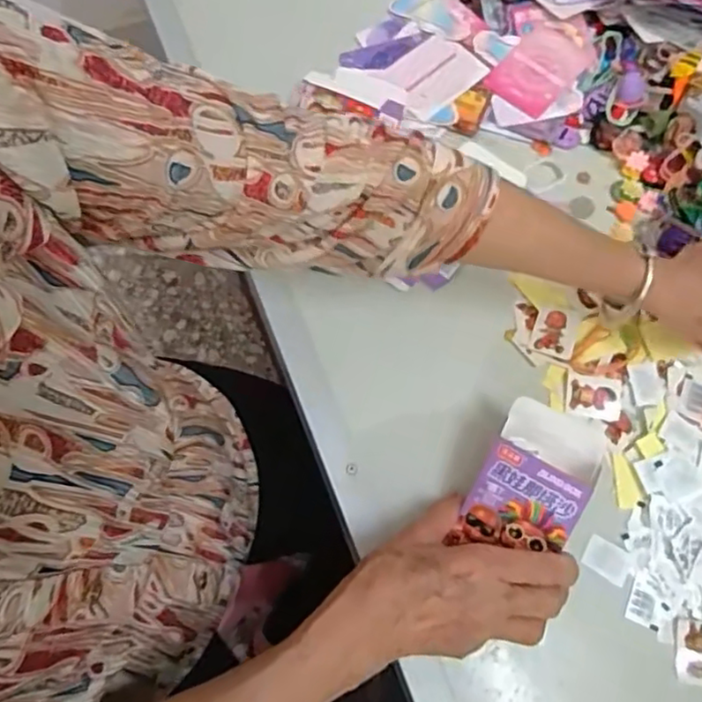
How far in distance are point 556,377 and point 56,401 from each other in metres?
0.348

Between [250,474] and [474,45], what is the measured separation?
0.441 metres

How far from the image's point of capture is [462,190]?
1.163ft

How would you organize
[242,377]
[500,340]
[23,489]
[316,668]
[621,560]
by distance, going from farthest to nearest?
[242,377] → [500,340] → [621,560] → [316,668] → [23,489]

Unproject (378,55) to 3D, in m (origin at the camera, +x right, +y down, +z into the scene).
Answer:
(0.025, -0.268, 0.565)

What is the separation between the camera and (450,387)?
0.483 meters

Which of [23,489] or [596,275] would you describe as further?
[596,275]

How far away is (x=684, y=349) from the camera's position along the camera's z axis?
1.556 feet

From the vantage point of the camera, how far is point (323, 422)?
46.2 cm

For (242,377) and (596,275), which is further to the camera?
(242,377)

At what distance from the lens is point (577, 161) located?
551mm

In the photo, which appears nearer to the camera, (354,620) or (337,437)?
(354,620)

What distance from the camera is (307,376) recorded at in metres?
0.475

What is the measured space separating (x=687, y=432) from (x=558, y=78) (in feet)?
1.074

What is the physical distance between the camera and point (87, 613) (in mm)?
328

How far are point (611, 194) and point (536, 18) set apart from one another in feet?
0.621

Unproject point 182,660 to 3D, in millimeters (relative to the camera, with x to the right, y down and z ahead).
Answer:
(-122, 224, 453)

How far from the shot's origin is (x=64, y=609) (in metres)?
0.312

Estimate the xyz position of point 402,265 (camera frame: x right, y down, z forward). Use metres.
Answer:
(0.033, -0.055, 0.398)

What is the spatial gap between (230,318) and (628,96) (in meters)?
0.794

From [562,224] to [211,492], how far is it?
309 millimetres

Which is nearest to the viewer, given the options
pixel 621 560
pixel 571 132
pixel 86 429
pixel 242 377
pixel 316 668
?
pixel 86 429

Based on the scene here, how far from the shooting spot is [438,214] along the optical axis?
1.176 ft
